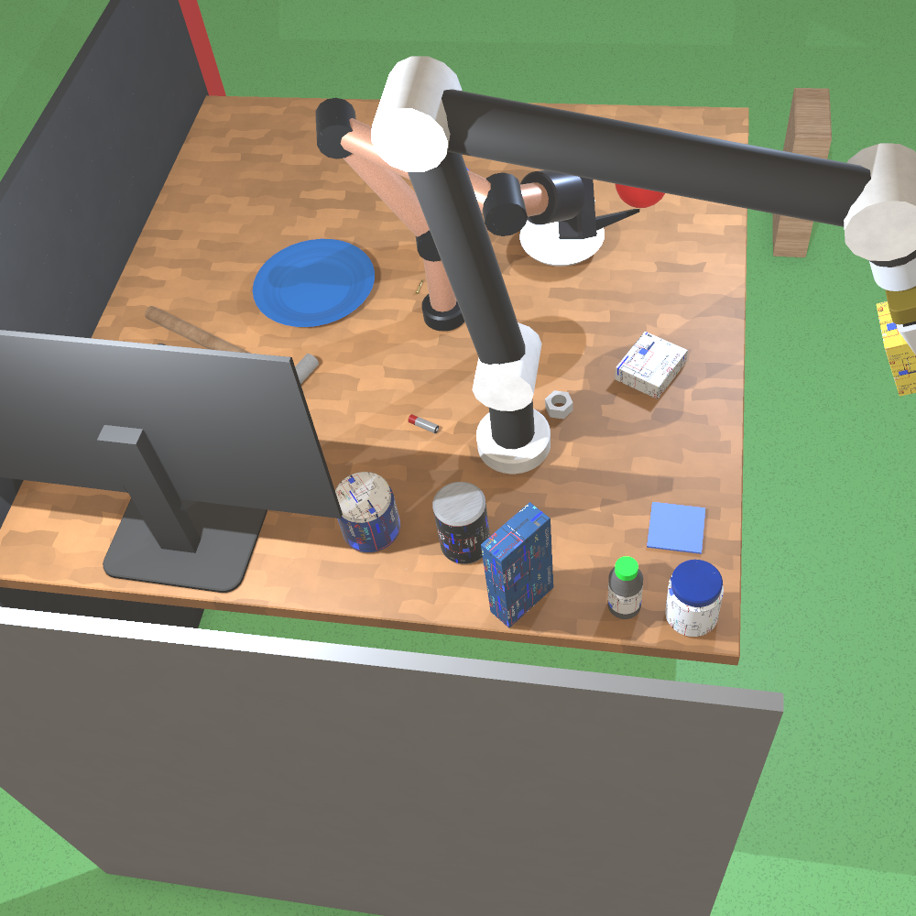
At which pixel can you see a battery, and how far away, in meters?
[423, 423], 1.731 meters

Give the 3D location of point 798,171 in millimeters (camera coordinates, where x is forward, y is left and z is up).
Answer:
(1175, -364, 306)

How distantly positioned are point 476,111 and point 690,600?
2.176ft

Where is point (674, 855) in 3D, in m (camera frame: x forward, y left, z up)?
(1.509, -0.298, -0.546)

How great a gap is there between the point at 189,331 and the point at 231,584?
514 mm

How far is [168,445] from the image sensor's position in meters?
1.451

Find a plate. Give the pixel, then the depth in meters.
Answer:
[313, 282], 1.955 meters

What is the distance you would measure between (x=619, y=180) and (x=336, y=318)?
0.774m

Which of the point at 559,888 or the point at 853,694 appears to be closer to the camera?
the point at 559,888

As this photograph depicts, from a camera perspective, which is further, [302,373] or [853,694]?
[853,694]

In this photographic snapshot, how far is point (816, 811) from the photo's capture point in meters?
2.137

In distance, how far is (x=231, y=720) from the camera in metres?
1.363

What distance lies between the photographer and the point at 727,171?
1.179m

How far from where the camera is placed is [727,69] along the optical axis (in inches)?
139.35

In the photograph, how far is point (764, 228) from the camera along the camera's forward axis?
121.87 inches

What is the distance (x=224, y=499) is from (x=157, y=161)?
90.1 cm

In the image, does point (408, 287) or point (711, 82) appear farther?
point (711, 82)

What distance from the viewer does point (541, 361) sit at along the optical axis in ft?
5.912

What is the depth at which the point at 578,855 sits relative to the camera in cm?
158.1
